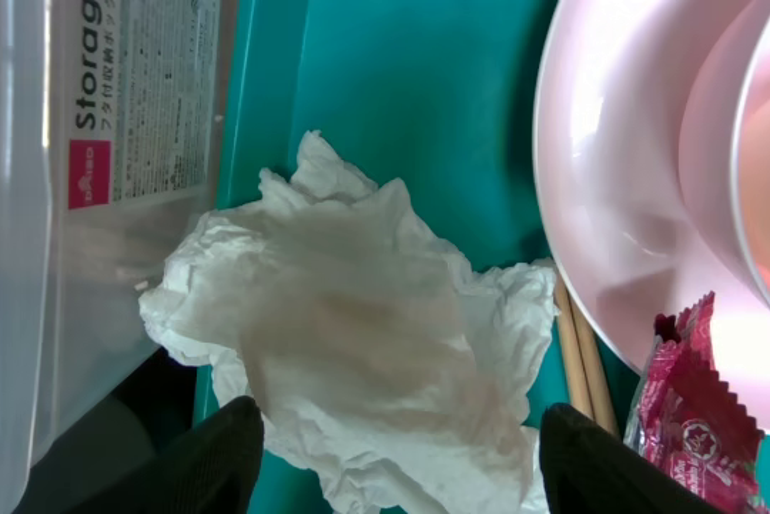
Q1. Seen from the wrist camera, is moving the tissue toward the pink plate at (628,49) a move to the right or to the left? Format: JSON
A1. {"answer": "right"}

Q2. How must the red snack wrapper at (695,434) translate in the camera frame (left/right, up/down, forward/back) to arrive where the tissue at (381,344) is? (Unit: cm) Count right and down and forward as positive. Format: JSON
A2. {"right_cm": -7.6, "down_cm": -2.1, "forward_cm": 0.5}

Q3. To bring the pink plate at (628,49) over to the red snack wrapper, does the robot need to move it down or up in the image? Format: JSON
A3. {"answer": "down"}

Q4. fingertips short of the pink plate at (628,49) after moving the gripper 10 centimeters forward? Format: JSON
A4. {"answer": false}

